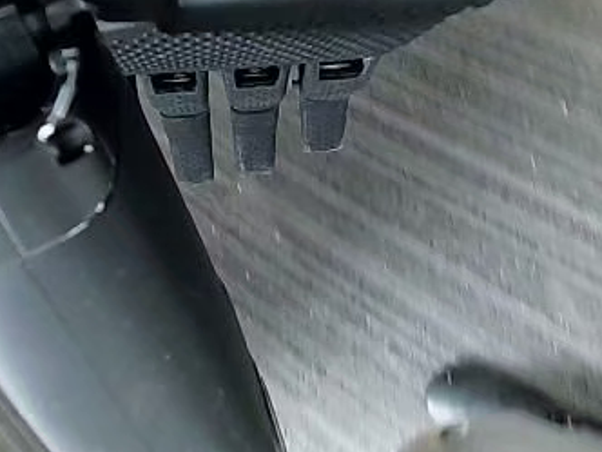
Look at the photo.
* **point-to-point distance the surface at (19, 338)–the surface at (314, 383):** 60.8 centimetres
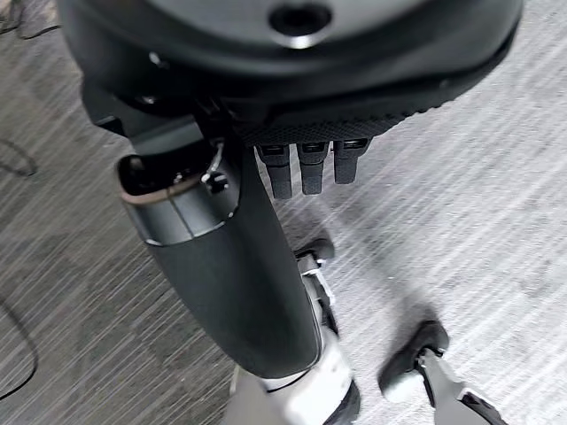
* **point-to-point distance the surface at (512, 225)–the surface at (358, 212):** 31.6 centimetres
